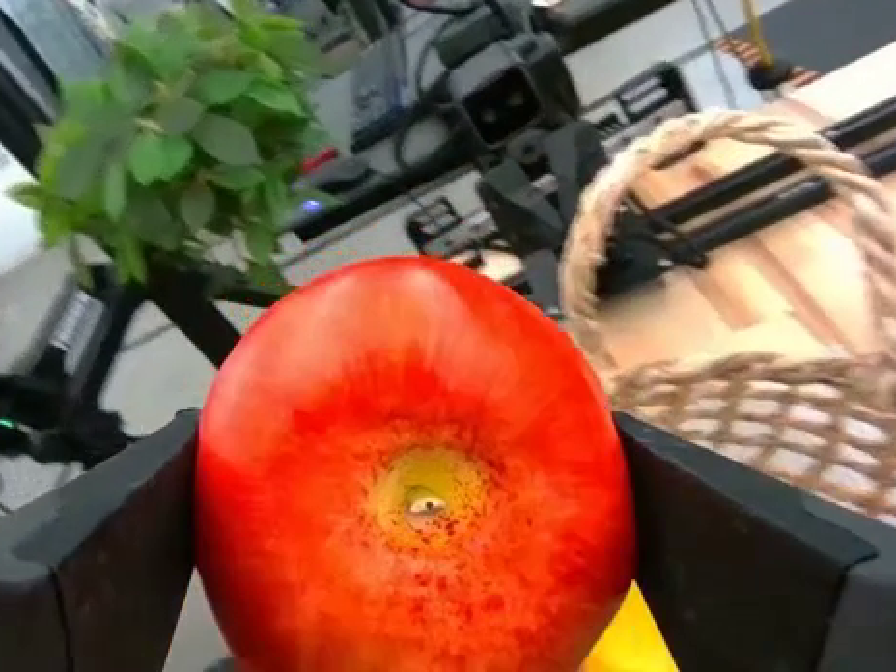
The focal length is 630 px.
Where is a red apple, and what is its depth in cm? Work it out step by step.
Pixel: (416, 545)
Edge pixels: (197, 464), (622, 464)
Apparent size = 622 − 197 = 425 px
Real size ≈ 6.1 cm
Depth = focal length × real size / apparent size = 630 × 6.1 / 425 = 9.0 cm
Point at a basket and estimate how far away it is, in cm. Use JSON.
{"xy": [852, 427], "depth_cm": 28.8}
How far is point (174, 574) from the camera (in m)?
0.088
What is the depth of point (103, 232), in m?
0.411
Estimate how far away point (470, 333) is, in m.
0.088
